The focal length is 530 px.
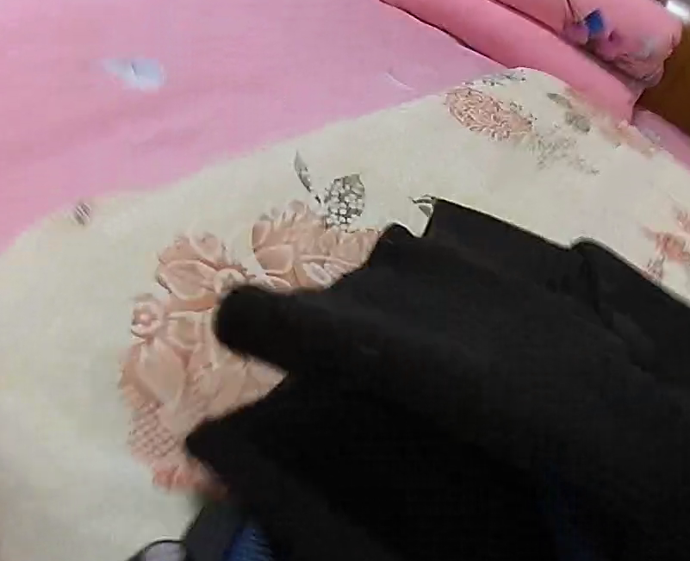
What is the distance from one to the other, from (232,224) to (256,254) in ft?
0.05

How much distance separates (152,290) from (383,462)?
83 mm

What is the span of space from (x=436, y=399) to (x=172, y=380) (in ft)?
0.25

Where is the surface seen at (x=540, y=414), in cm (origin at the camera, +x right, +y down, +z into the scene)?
(3.1, 2.1, 7.8)

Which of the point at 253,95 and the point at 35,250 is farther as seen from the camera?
the point at 253,95

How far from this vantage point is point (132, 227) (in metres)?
0.16

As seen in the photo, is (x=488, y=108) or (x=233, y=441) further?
(x=488, y=108)

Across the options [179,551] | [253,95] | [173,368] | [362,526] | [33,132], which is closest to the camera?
[179,551]

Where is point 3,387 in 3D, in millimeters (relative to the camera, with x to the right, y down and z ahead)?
(-89, 25, 114)

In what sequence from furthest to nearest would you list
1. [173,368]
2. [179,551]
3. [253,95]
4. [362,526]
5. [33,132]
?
[253,95], [33,132], [173,368], [362,526], [179,551]

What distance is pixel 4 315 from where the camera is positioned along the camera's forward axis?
0.13m

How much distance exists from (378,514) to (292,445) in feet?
0.08

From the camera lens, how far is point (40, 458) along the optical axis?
10.6cm

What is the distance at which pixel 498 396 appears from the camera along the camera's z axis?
0.267ft

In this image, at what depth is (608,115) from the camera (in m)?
0.51

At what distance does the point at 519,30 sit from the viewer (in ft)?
3.27

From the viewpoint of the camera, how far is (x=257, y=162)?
21.3 cm

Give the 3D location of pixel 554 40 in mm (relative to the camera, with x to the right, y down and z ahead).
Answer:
(421, -515, 982)

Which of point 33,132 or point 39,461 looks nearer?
point 39,461

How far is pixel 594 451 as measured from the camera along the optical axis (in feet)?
0.24

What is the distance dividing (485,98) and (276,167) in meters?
0.24

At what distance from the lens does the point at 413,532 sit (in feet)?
0.33

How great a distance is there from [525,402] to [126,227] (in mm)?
135
